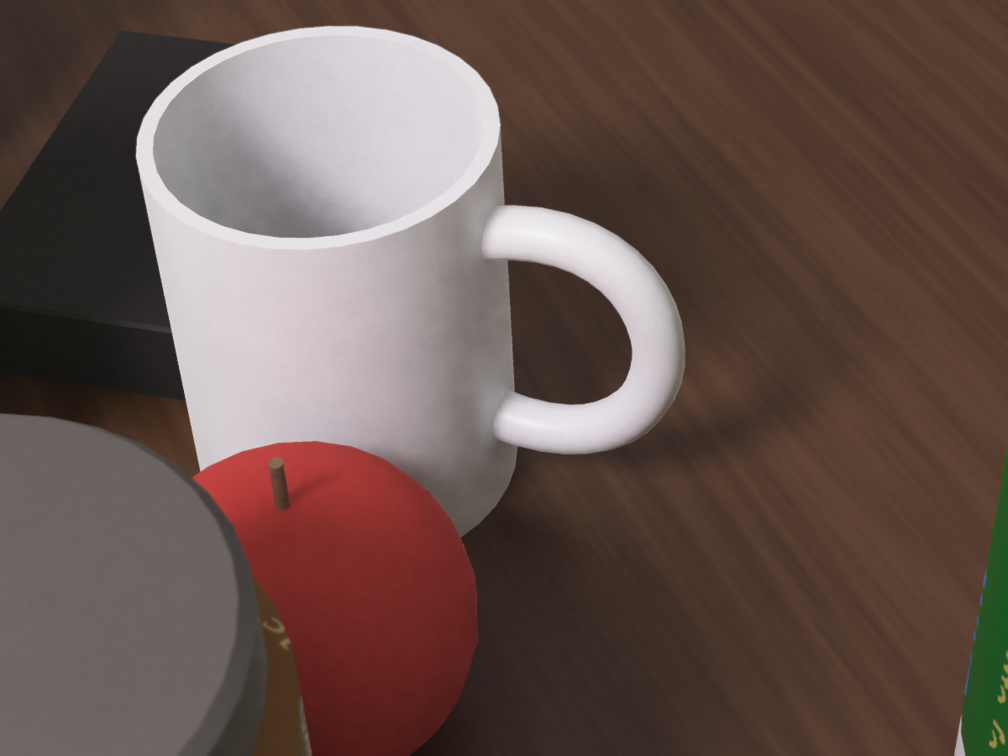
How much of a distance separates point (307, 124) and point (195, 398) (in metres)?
0.06

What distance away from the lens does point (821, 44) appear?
0.54 metres

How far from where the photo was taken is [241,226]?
1.418 ft

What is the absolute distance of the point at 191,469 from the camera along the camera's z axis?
0.45 meters

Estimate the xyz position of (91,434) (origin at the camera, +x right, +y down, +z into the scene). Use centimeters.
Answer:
(-5.5, 0.7, 28.3)

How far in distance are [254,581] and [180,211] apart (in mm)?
104

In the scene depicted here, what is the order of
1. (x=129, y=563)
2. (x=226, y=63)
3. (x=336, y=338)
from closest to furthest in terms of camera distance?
(x=129, y=563)
(x=336, y=338)
(x=226, y=63)

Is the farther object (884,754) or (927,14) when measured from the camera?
(927,14)

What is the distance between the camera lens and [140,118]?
49.8 cm

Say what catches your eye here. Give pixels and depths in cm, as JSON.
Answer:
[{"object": "mug", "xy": [383, 296], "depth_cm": 37.6}]

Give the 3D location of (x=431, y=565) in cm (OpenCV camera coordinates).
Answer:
(-1.2, 3.2, 36.0)

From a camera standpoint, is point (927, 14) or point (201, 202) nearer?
point (201, 202)

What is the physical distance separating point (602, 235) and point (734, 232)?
0.12 meters

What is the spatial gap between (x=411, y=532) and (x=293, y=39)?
0.11m

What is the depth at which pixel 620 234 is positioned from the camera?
493 mm

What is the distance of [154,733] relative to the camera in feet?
0.81

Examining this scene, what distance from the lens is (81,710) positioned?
0.25 metres

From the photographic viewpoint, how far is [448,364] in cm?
39.6
